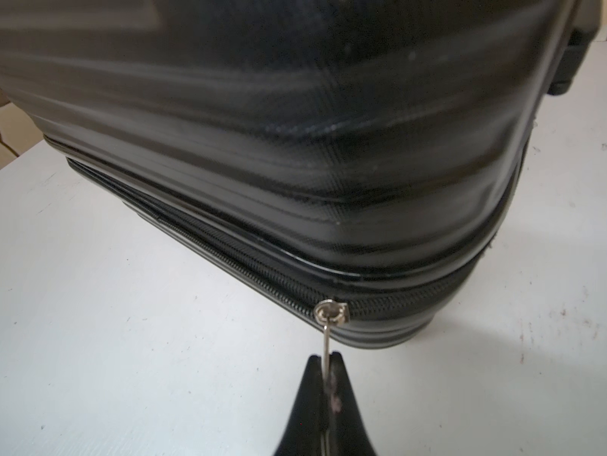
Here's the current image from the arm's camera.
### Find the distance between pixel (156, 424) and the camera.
Its depth is about 19 cm.

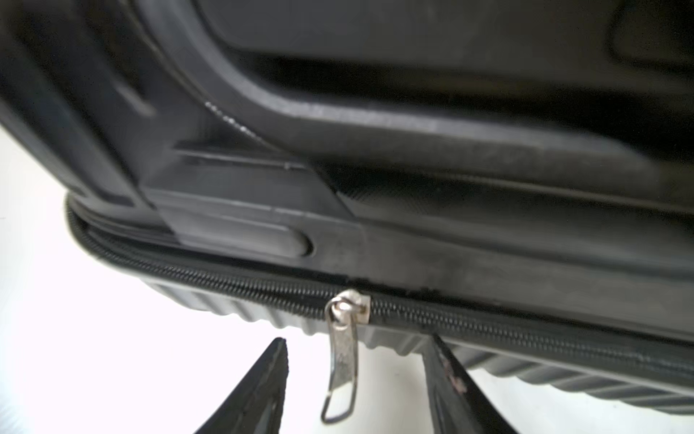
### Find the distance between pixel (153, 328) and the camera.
Its depth is about 18 cm.

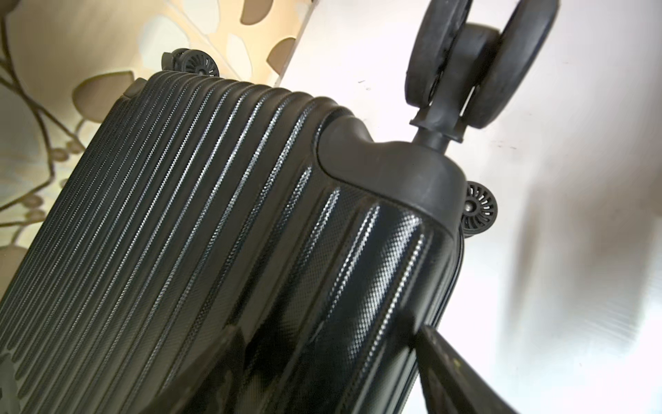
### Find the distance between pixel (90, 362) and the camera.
Its depth is about 13 cm.

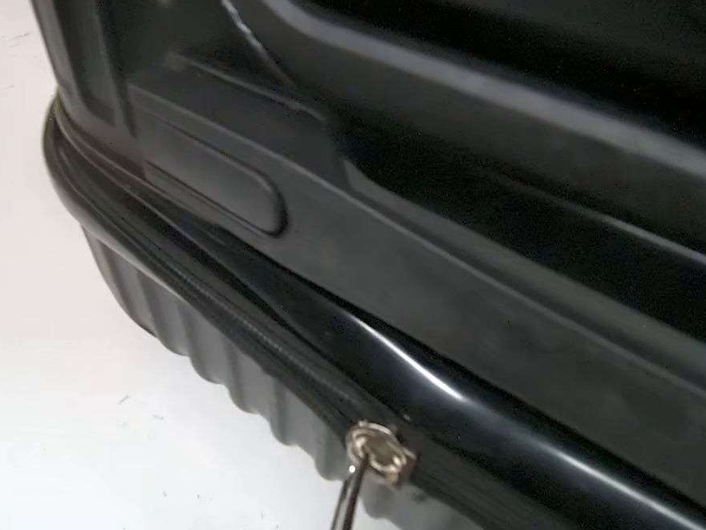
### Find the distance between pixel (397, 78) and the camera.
Its depth is about 6 cm.

